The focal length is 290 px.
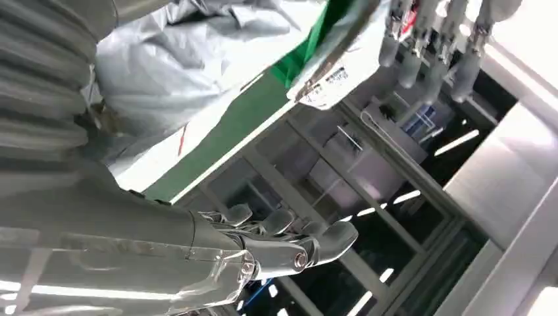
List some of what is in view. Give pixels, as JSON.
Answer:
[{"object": "parcel", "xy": [172, 61]}]

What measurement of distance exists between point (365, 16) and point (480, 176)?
2.97m

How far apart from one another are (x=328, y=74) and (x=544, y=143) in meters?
3.49

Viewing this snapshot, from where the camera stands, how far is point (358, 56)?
1.271 feet

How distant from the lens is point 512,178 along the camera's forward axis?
2.68 metres

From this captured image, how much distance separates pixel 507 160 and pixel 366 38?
3.17 meters

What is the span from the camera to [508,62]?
108.65 inches

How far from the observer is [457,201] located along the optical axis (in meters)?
2.61

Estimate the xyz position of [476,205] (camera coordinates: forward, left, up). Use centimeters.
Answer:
(259.9, -180.6, -42.5)

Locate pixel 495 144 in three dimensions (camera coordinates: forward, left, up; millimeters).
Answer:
(2787, -2134, 151)

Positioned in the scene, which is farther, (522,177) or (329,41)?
(522,177)

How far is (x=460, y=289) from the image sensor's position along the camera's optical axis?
7.708ft

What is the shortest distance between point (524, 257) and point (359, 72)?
285.6 centimetres

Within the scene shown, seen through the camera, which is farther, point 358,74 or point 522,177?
point 522,177

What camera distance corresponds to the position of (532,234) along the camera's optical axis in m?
2.40

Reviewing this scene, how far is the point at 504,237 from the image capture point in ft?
8.21

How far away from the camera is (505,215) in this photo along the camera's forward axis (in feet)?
8.41
